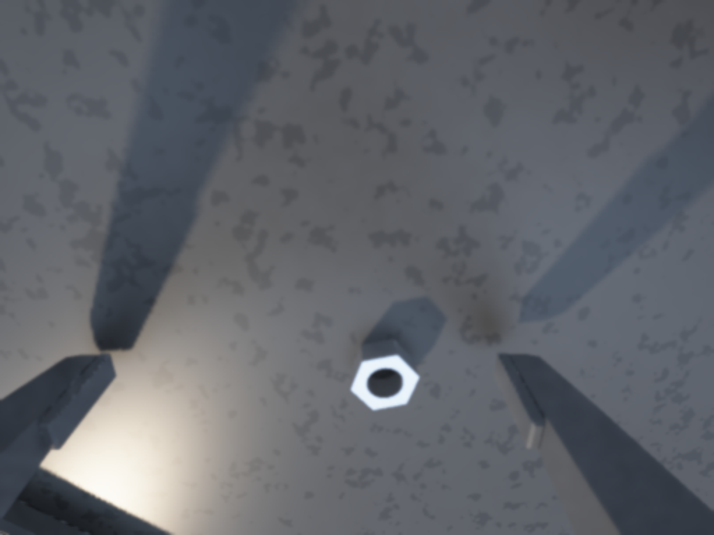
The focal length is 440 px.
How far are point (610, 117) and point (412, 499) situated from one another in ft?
0.34

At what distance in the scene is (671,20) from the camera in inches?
2.96

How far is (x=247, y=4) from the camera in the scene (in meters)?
0.07

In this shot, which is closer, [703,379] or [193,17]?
[193,17]

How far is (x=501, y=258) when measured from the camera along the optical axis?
0.09 meters

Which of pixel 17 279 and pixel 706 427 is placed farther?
pixel 706 427

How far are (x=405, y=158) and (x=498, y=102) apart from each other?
0.063 ft

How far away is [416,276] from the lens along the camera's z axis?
9.2cm

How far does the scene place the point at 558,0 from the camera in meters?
0.07

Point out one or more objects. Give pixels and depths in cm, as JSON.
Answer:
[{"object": "nut", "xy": [388, 386], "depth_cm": 9.9}]

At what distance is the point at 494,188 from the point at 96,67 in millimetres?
74

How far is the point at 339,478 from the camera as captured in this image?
0.11m

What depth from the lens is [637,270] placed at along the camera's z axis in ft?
0.31

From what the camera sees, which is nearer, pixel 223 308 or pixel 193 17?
pixel 193 17

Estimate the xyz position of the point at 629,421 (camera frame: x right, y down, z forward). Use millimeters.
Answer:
(69, 39, 110)

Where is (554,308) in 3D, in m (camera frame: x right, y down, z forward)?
(0.044, 0.009, 0.097)

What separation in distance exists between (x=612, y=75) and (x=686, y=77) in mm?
14

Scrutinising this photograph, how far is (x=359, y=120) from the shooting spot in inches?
3.11
